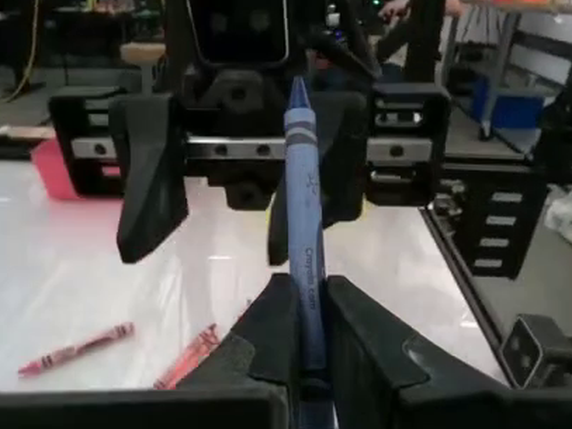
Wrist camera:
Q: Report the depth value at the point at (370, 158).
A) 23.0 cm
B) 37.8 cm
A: A
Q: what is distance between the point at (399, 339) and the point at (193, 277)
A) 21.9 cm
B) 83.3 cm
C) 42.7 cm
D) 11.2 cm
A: C
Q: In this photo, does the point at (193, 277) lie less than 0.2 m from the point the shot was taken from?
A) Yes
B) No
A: B
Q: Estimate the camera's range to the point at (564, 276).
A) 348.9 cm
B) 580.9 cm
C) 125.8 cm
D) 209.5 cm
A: D
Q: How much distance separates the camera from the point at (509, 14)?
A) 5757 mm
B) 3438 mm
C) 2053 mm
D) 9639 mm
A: B
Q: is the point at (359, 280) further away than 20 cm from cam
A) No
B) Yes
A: B
